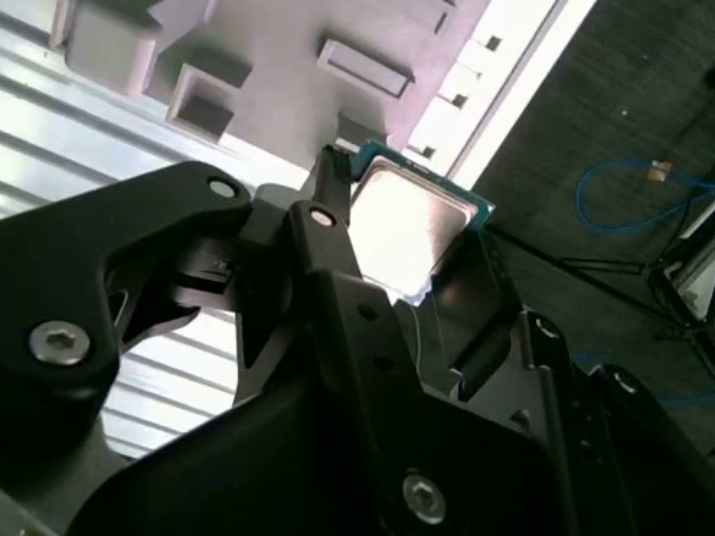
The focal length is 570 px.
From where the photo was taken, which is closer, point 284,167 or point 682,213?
point 284,167

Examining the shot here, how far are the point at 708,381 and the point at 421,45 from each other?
5.692ft

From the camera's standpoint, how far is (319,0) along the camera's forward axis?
324 mm

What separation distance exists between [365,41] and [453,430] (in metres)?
0.297

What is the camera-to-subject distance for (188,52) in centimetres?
34.2

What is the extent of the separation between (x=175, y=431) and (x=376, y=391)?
52.8 cm

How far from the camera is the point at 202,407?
1.748 ft

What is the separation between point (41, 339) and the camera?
65 millimetres

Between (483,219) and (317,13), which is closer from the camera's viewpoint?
(483,219)

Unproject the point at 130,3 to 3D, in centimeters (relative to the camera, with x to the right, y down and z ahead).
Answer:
(-8.6, -10.1, 21.4)

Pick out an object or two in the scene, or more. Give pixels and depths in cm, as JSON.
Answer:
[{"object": "cpu", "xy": [401, 215], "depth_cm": 14.9}, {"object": "grey moulded tray", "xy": [261, 0], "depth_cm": 32.5}]

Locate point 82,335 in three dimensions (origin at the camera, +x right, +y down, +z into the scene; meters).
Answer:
(-0.033, 0.008, 0.068)

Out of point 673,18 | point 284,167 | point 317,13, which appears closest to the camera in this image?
point 317,13

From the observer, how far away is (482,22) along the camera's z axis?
0.334m

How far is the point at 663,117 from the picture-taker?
123.5 centimetres

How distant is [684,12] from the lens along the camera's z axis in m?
1.109

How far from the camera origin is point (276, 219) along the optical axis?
116mm

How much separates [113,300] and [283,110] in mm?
291
